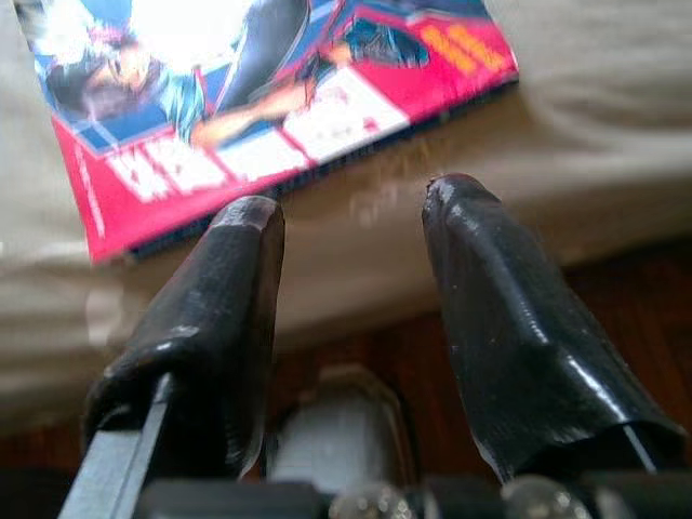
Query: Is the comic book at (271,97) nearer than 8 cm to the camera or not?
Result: no
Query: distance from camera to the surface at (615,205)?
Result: about 20.7 cm
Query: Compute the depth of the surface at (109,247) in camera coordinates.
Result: about 20.7 cm
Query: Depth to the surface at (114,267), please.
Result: about 21.1 cm
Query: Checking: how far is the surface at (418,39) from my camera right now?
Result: about 19.2 cm
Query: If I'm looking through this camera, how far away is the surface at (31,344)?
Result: about 22.6 cm
